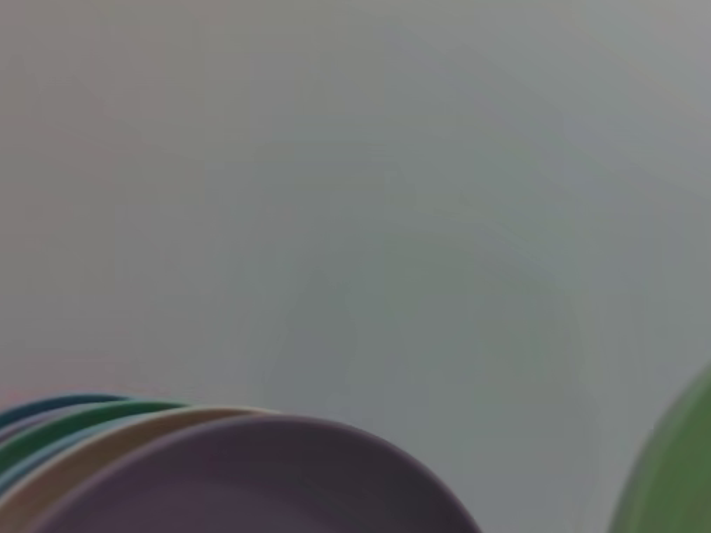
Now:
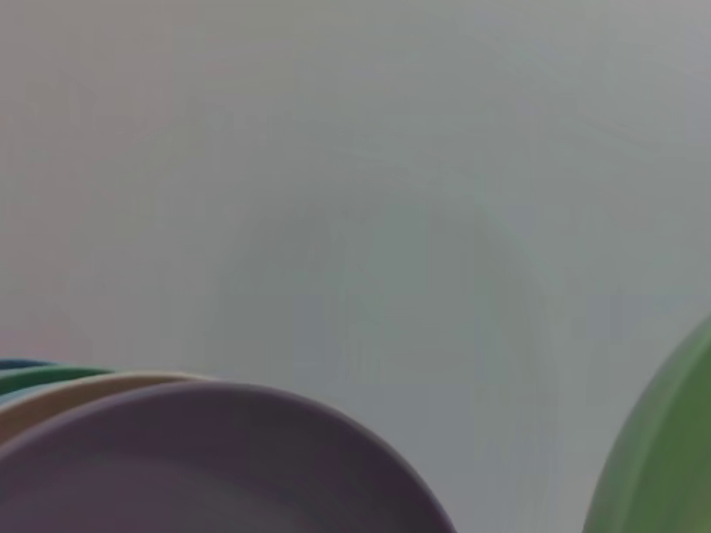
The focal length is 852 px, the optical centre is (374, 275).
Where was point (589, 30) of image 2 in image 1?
[624, 86]
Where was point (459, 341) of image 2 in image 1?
[500, 380]
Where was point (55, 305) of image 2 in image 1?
[130, 345]
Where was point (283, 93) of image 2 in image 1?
[336, 150]
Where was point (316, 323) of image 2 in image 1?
[365, 362]
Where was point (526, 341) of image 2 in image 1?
[565, 381]
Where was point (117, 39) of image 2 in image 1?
[187, 105]
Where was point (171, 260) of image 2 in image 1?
[234, 304]
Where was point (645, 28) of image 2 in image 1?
[678, 83]
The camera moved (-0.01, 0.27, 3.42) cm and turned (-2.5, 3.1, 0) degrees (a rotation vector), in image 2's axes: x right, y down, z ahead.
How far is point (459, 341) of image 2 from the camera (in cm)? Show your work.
In image 1: (500, 380)
Lens distortion: small
Without the rotation = (500, 380) rotated by (2.5, -3.1, 0) degrees = (453, 342)
Parallax in x = 453 - 459 = -6 px, too small to triangulate
Estimated depth ≈ 49.6 cm
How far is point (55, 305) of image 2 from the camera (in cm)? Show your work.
In image 1: (130, 345)
Lens distortion: small
Without the rotation = (130, 345) rotated by (2.5, -3.1, 0) degrees = (80, 309)
Parallax in x = 80 - 55 = 25 px
Pixels from centre = 80 - 374 = -294 px
Depth = (focal length · move right - pixels from centre · move ahead) / parallax = (852 · (-0.01) - (-294) · 3.42) / 25 = (-8.52 - (-1005.48)) / 25 = 996.96 / 25 = 39.9 cm
